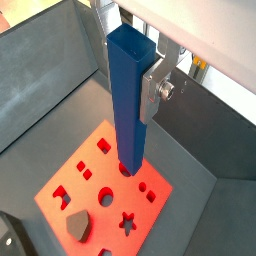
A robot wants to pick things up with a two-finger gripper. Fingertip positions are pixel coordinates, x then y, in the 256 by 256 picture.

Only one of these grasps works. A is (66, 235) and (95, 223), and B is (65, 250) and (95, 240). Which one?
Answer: A

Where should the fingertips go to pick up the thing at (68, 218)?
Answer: [[72, 246], [91, 207]]

